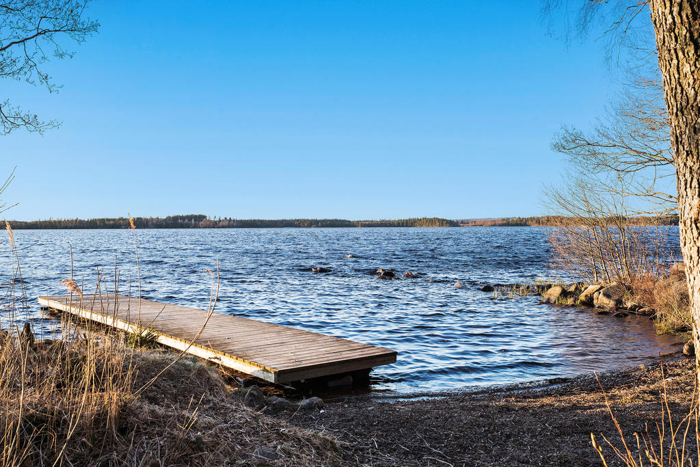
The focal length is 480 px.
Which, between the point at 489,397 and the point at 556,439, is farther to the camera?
the point at 489,397

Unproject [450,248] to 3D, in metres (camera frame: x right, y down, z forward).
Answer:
(11.05, 1.66, 53.38)

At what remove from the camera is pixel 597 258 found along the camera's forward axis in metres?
17.6

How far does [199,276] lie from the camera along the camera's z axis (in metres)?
26.8

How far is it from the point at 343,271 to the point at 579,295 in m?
14.9

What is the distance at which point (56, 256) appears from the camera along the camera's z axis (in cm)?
4022

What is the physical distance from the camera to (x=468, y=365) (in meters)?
9.73

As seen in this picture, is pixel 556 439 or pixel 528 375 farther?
pixel 528 375

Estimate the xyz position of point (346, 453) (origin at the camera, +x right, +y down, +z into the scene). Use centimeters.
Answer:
(-3, 207, 455)

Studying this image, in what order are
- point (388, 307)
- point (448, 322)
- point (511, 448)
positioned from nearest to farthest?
1. point (511, 448)
2. point (448, 322)
3. point (388, 307)

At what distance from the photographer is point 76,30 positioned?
10570 millimetres

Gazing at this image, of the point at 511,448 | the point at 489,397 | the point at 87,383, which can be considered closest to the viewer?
the point at 87,383

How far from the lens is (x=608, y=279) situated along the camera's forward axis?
58.0 feet

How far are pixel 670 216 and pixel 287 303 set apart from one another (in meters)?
12.1

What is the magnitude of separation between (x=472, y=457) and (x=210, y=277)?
22.6 meters

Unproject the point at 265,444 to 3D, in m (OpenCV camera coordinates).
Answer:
(-0.74, 1.85, 4.23)

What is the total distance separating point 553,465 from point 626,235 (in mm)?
14424

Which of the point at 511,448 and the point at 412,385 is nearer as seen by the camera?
the point at 511,448

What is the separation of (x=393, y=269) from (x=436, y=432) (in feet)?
84.1

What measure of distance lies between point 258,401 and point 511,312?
11562 mm

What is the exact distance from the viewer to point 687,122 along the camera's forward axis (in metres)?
2.71

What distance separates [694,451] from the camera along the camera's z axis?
14.5ft

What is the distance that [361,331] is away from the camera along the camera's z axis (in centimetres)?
1250
